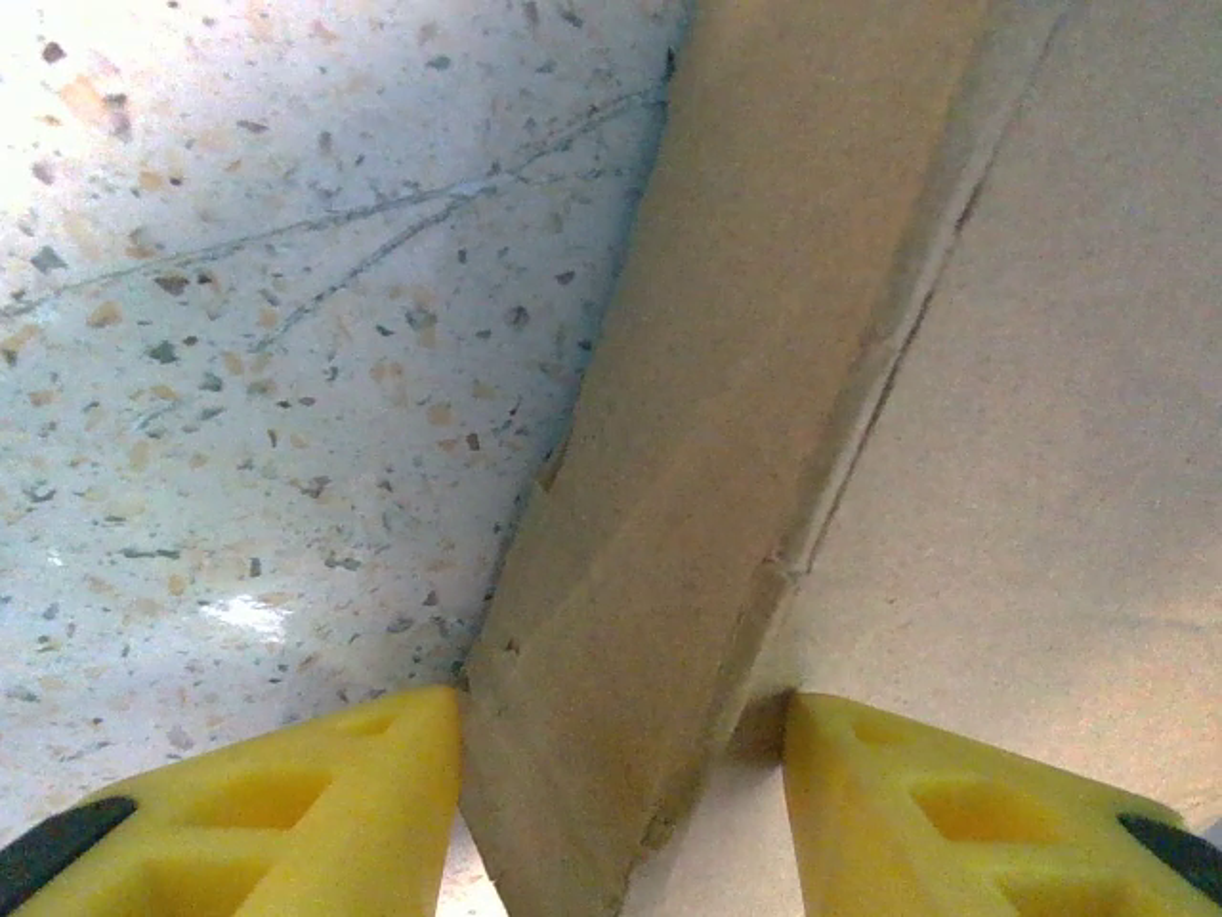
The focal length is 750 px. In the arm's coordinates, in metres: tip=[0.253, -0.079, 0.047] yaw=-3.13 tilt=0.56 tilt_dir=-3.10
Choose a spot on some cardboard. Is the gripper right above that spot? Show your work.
Cardboard: at (833, 134)
Where the gripper would land: (621, 730)
Error right in the picture ≈ 0.022 m
Error up in the picture ≈ 0.068 m
Picture right, in the arm's axes = (cos(yaw), sin(yaw)) = (cos(-3.13), sin(-3.13)) = (-1.000, -0.012)
Picture up, in the arm's axes = (-sin(yaw), cos(yaw)) = (0.012, -1.000)
Move = error right × picture right + error up × picture up = 0.022 × (-1.000, -0.012) + 0.068 × (0.012, -1.000) = (-0.021, -0.068) m
Target = tip + move = (0.253, -0.079) + (-0.021, -0.068) = (0.232, -0.147) m
Distance to move = √((-0.021)² + (-0.068)²) = 0.071 m
Lined up (within 0.02 m)? 0.071 ≥ 0.02, so no
